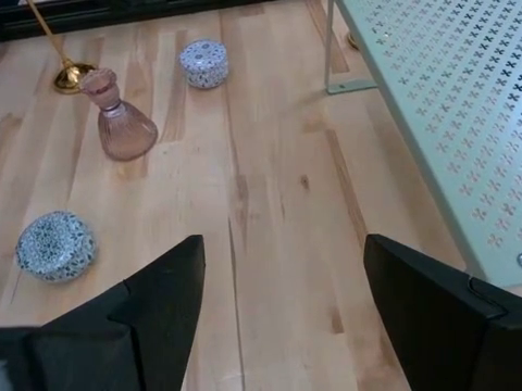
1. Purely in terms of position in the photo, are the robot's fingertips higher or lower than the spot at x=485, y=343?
higher
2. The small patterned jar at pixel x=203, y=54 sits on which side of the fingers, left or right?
left
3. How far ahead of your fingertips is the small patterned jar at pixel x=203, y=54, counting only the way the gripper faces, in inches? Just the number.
15.2
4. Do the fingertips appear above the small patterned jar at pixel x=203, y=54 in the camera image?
no
